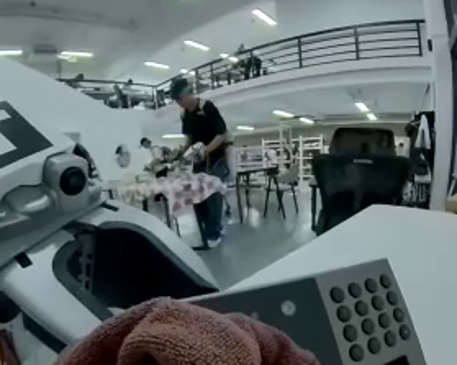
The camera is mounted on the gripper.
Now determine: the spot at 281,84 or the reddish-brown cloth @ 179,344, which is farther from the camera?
The spot at 281,84 is further.
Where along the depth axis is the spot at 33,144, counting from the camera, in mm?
132 millimeters or so.
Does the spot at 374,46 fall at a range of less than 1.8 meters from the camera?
no
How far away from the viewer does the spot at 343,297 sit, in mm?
122 millimeters from the camera.
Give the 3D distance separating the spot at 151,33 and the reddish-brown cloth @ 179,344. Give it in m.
That's roughly 6.470 meters.
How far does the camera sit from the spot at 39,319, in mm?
The camera is 82 millimeters from the spot at 39,319.
